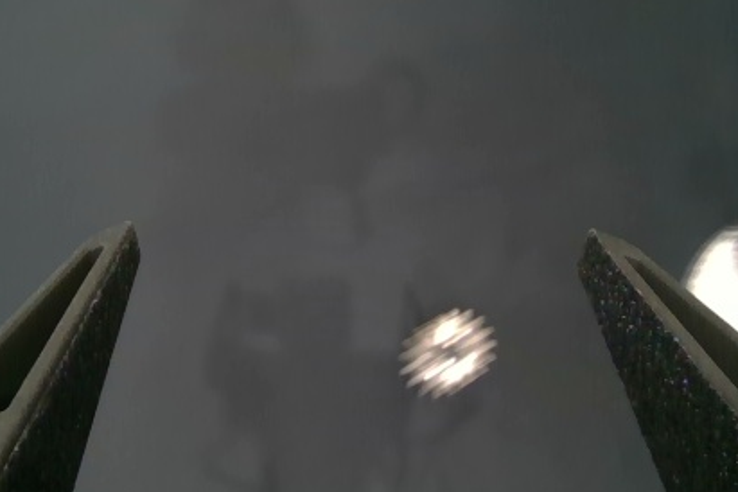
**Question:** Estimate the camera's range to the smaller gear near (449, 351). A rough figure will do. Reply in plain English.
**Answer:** The range from the camera to the smaller gear near (449, 351) is 0.35 meters.

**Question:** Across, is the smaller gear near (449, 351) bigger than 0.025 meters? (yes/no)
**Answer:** yes

